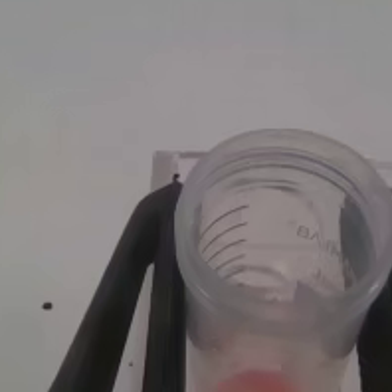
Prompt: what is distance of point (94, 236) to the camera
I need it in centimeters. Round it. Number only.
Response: 22

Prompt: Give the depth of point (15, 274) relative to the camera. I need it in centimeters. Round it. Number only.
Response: 21

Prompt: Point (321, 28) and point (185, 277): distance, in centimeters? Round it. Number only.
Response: 22

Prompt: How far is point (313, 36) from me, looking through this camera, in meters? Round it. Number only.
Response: 0.29

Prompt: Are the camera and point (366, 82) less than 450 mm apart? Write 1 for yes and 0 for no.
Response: 1

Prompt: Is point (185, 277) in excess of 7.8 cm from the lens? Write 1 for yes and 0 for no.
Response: 1

